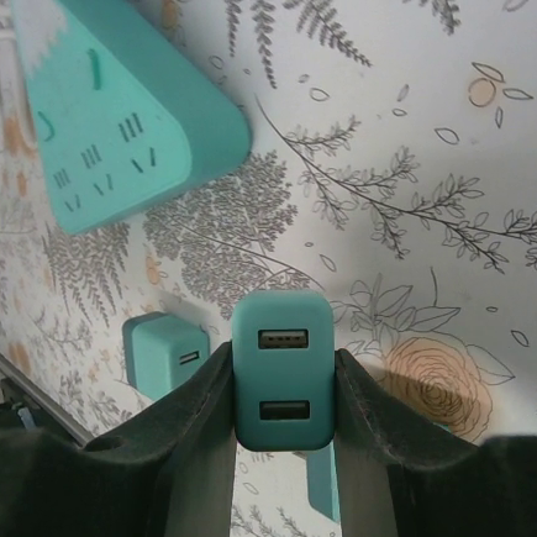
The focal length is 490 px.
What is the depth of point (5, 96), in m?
0.392
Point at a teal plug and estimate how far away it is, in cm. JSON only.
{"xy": [283, 327], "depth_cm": 12.2}
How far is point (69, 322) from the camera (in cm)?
39.8
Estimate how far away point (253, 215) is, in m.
0.207
